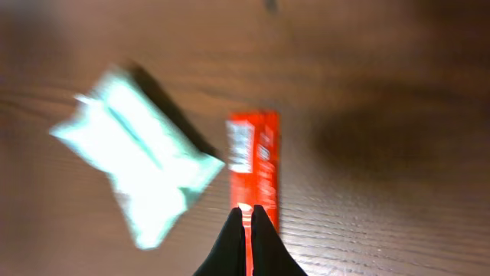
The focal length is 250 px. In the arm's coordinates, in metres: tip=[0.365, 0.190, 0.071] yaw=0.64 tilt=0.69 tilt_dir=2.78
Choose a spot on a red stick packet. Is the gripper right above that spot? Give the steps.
Red stick packet: pixel (254, 133)
Spot straight below the gripper: (290, 204)
Offset right in the picture ≈ -0.024 m
Offset up in the picture ≈ 0.049 m
Picture right, in the arm's axes = (cos(yaw), sin(yaw)) = (cos(0.64), sin(0.64)) = (0.802, 0.597)
Picture up, in the arm's axes = (-sin(yaw), cos(yaw)) = (-0.597, 0.802)
Move = offset right · picture right + offset up · picture up = -0.024 · (0.802, 0.597) + 0.049 · (-0.597, 0.802) = (-0.049, 0.025) m
Goal = tip + move = (0.365, 0.190) + (-0.049, 0.025) = (0.316, 0.215) m
Length of the move = √((-0.049)² + 0.025²) = 0.055 m
Lined up (within 0.02 m)? 0.055 ≥ 0.02, so no
